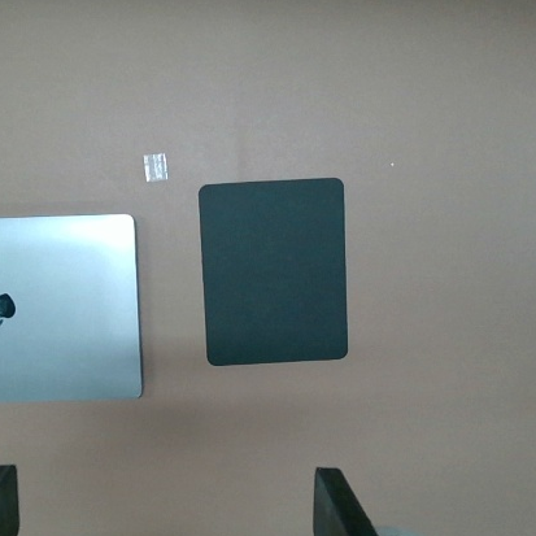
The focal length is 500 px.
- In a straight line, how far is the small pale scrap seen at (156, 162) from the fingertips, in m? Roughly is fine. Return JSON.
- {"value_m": 0.44}
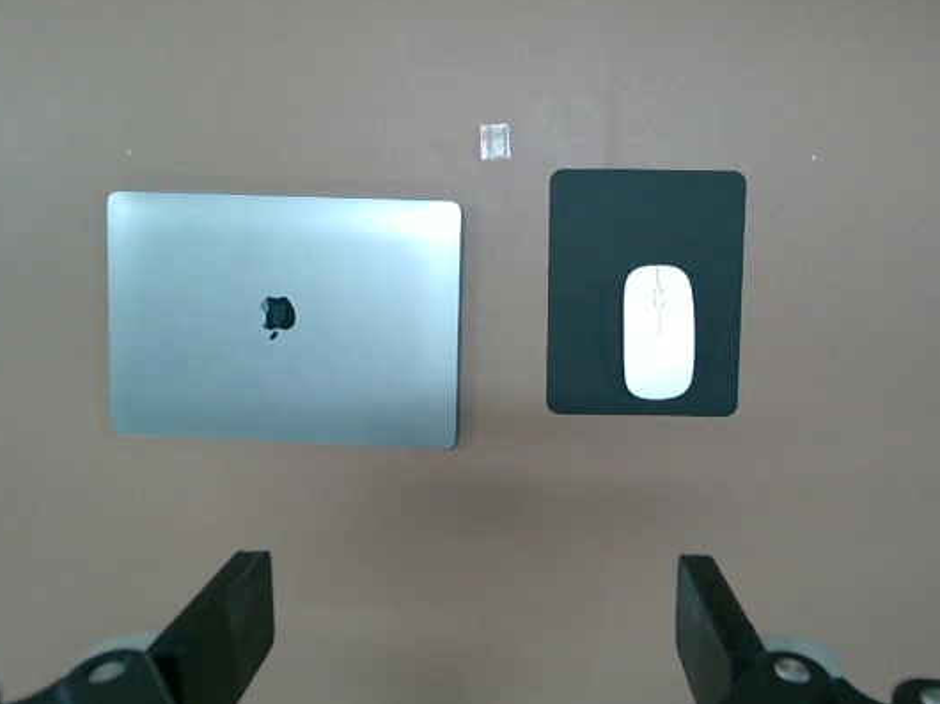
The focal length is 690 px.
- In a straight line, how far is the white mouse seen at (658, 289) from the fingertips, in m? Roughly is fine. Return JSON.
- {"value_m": 0.43}
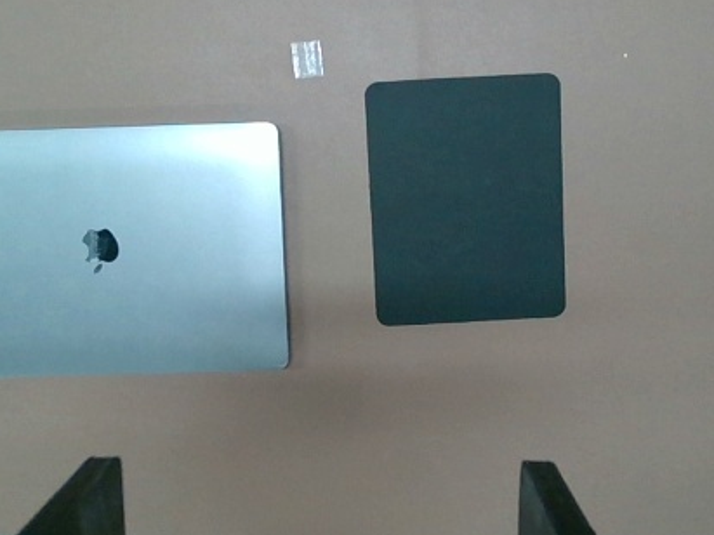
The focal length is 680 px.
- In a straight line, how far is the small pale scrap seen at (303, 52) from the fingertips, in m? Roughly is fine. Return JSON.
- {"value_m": 0.44}
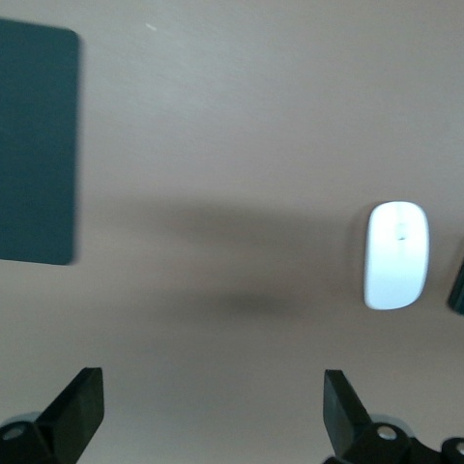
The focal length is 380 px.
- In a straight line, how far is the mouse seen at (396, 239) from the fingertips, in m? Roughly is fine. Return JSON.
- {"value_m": 0.27}
